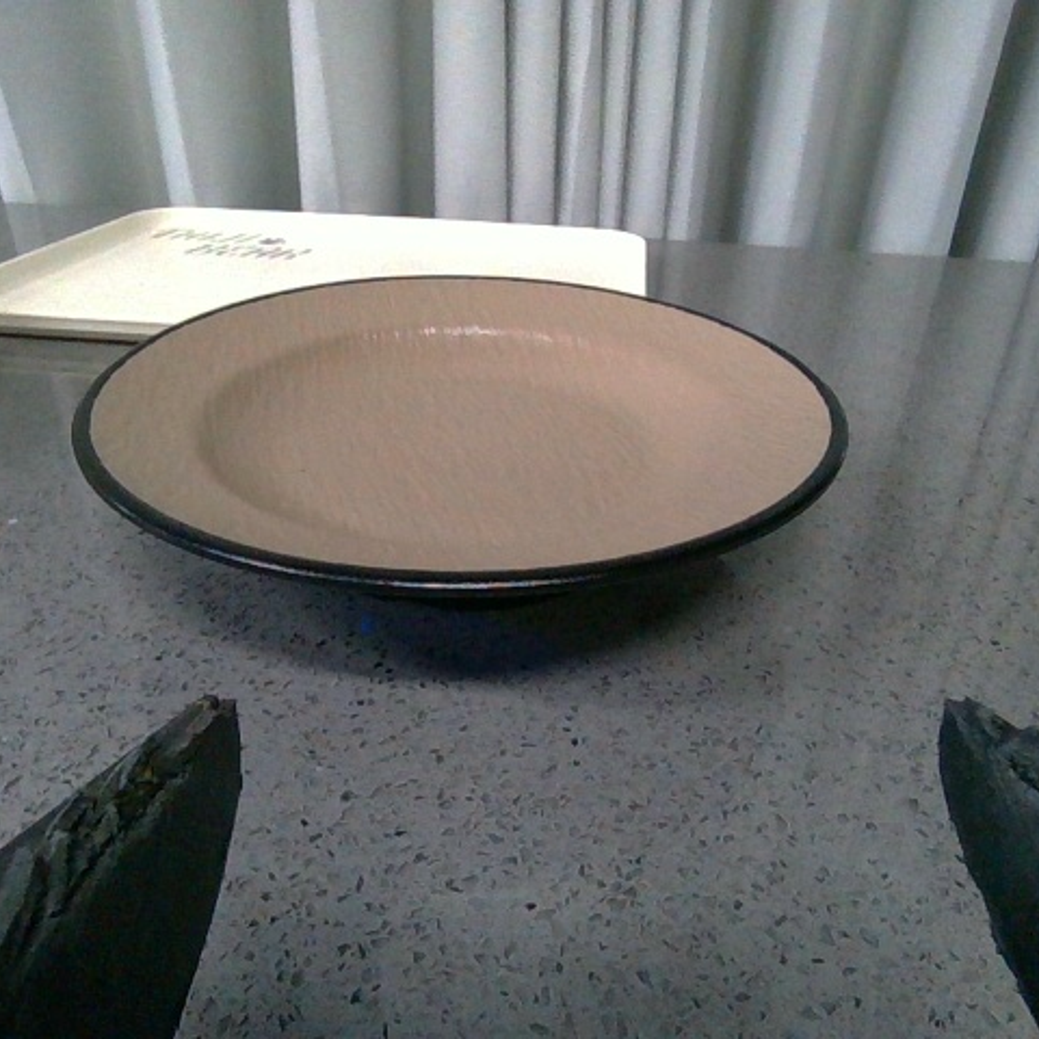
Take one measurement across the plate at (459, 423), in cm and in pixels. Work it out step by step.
Physical span ≈ 20.4 cm
Edge pixels: (72, 440), (847, 440)
Span in the image = 847 - 72 = 775 px
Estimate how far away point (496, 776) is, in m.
0.191
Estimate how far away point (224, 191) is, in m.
0.716
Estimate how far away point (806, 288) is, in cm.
56.2
